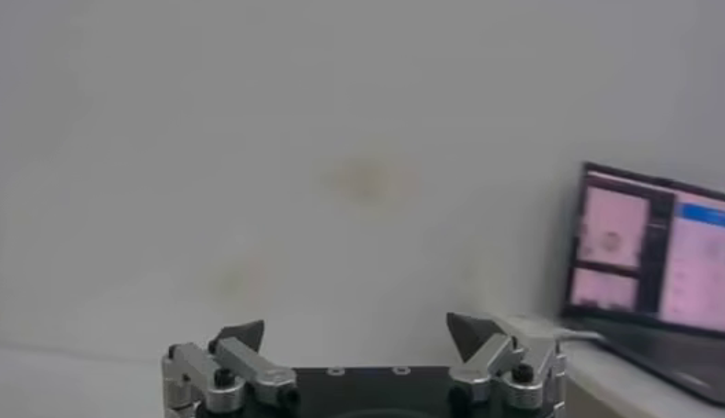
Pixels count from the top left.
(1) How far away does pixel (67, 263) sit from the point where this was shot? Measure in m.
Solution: Looks like 0.605 metres.
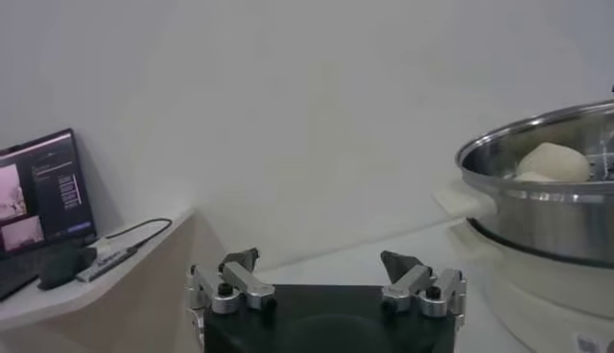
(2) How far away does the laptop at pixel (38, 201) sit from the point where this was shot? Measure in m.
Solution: Looks like 0.724 metres.
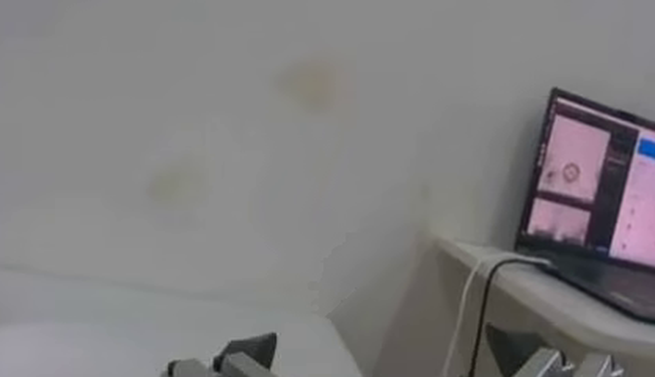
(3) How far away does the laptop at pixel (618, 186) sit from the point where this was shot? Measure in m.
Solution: Looks like 0.831 metres.
